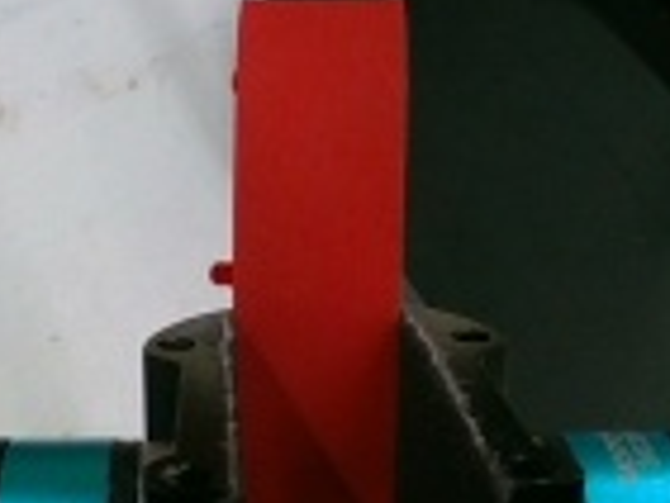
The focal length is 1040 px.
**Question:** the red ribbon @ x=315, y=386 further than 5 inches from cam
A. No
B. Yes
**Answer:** A

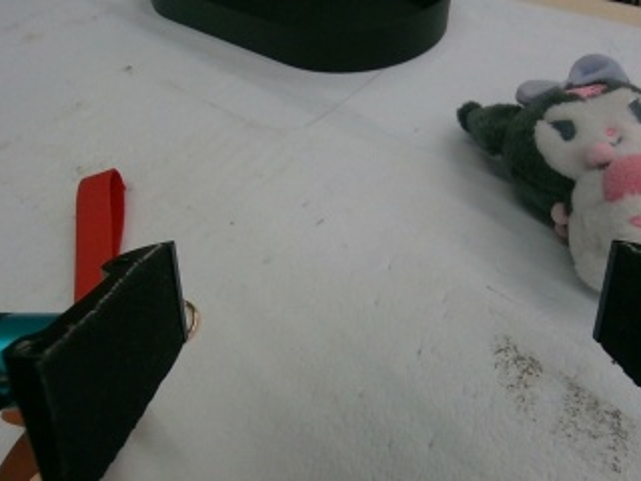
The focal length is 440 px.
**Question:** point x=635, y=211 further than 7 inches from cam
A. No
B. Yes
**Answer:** A

